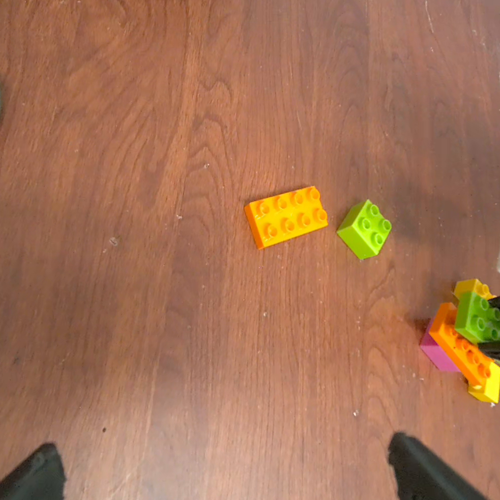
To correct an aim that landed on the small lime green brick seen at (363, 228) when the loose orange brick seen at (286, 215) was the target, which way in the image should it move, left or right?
Left.
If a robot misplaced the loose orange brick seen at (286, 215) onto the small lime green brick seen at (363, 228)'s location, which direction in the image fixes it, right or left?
Left.
